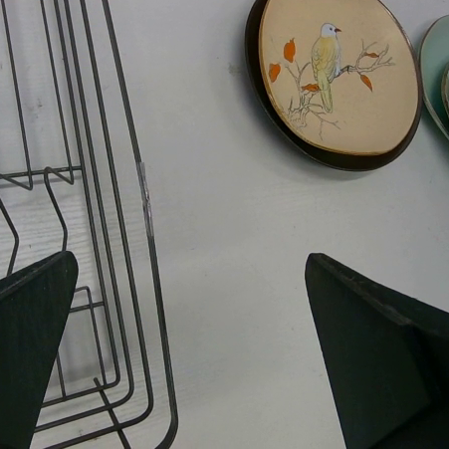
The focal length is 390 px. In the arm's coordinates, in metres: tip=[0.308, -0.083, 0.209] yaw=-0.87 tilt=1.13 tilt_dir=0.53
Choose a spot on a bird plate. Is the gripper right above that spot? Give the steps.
Bird plate: pixel (332, 63)
Where the gripper would land: (120, 281)
Error right in the picture ≈ 0.204 m
Error up in the picture ≈ 0.232 m
Picture right, in the arm's axes = (cos(yaw), sin(yaw)) = (cos(-0.87), sin(-0.87)) = (0.645, -0.764)
Picture up, in the arm's axes = (-sin(yaw), cos(yaw)) = (0.764, 0.645)
Move = error right × picture right + error up × picture up = 0.204 × (0.645, -0.764) + 0.232 × (0.764, 0.645) = (0.309, -0.006) m
Goal = tip + move = (0.308, -0.083) + (0.309, -0.006) = (0.617, -0.089) m
Length of the move = √(0.309² + (-0.006)²) = 0.309 m
Lined up (within 0.02 m)? 0.309 ≥ 0.02, so no
